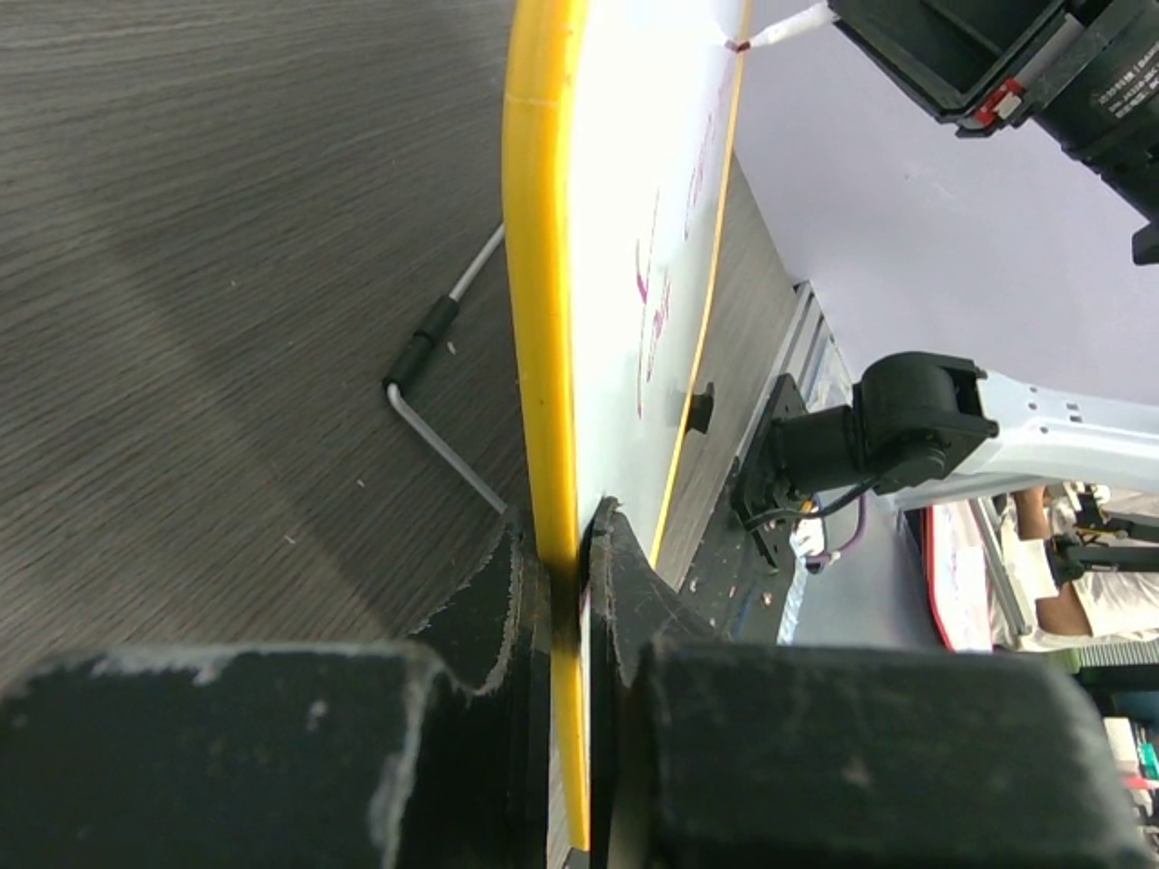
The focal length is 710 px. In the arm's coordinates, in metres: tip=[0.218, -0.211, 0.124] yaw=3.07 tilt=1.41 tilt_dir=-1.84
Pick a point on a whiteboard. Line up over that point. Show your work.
Whiteboard: at (641, 154)
Where the gripper would land: (278, 602)
Gap right in the image ≈ -0.029 m (measured parallel to the ground, though from here the point appears right of the landing spot)
Gap up in the image ≈ 0.054 m
Image right, in the arm's axes = (cos(yaw), sin(yaw)) = (cos(3.07), sin(3.07)) = (-0.997, 0.072)
Image up, in the arm's axes = (-sin(yaw), cos(yaw)) = (-0.072, -0.997)
Move = gap right · image right + gap up · image up = -0.029 · (-0.997, 0.072) + 0.054 · (-0.072, -0.997) = (0.025, -0.056) m
New position = tip + move = (0.218, -0.211) + (0.025, -0.056) = (0.243, -0.267) m
Distance to move = √(0.025² + (-0.056)²) = 0.061 m
Lined up to begin with (within 0.02 m)? 0.061 ≥ 0.02, so no
